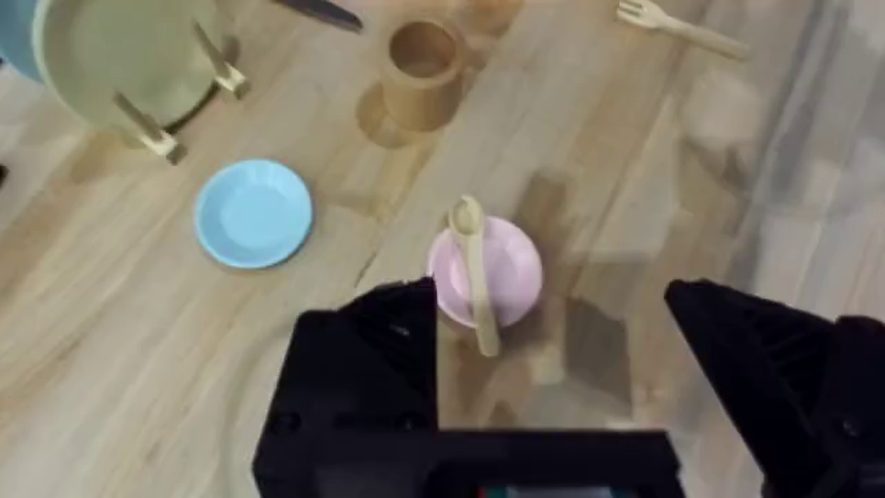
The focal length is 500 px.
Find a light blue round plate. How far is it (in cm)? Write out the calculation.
Position in the image: (252, 212)
Opposite edges: (194, 214), (313, 214)
Span in the image = 313 - 194 = 119 px
Real span: about 8.1 cm
Depth = focal length * real span / span in the image = 500 * 8.1 / 119 = 34.0 cm
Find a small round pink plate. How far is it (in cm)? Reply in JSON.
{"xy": [512, 263], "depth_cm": 35.2}
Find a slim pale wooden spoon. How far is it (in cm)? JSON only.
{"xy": [473, 274], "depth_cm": 34.3}
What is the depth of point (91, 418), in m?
0.319
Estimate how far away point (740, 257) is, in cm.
36.8
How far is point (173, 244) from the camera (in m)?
0.350
